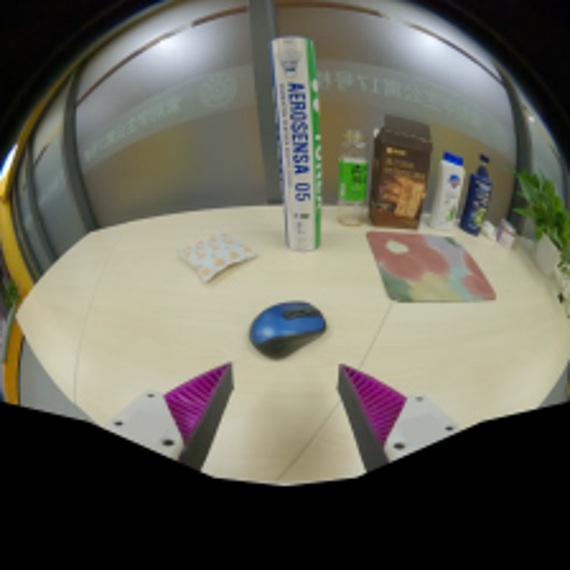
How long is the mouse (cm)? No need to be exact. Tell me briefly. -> That's around 8 centimeters.
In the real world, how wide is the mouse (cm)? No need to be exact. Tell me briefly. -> I'd say 6 centimeters.
